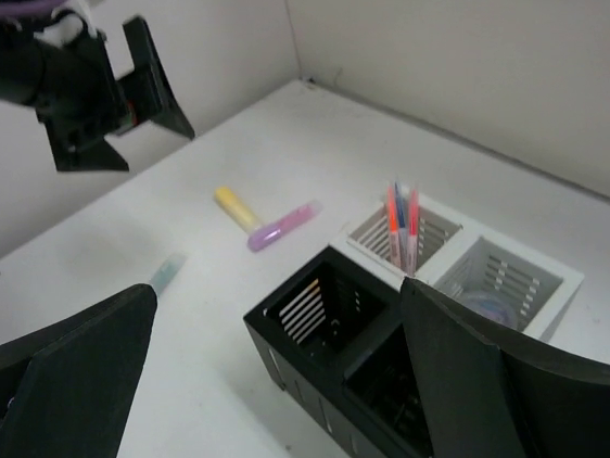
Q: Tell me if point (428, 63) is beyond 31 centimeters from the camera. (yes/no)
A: yes
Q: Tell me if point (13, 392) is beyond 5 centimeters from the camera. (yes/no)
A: yes
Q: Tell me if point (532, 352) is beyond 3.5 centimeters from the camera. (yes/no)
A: yes
